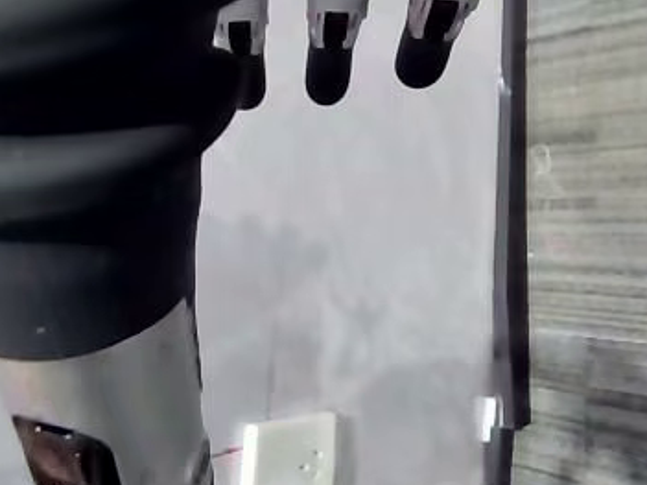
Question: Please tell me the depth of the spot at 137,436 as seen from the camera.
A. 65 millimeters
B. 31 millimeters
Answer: A.

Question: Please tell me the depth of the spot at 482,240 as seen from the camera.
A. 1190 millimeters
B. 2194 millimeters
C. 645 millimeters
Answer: C.

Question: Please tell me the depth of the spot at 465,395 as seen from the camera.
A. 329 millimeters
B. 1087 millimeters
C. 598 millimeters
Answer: C.

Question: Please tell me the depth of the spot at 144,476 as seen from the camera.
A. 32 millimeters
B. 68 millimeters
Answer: B.

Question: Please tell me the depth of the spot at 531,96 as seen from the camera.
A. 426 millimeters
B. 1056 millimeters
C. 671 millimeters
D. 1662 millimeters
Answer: C.

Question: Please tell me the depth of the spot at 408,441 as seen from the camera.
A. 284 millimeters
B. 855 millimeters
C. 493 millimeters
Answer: C.

